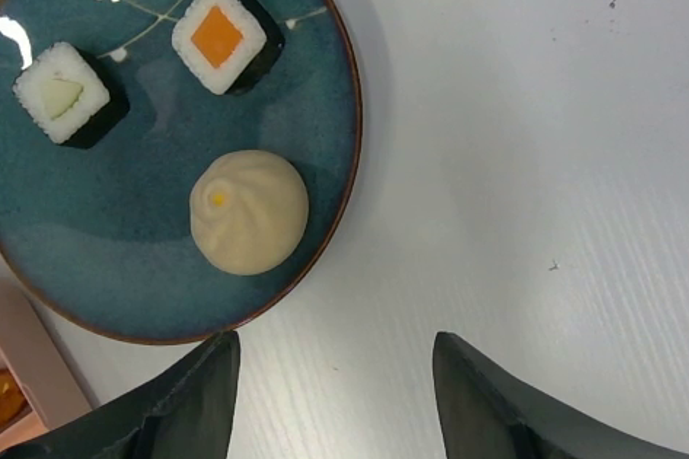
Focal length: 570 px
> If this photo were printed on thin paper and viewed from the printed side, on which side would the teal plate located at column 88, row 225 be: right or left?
left
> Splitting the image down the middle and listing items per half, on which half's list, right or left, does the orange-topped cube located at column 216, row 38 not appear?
right
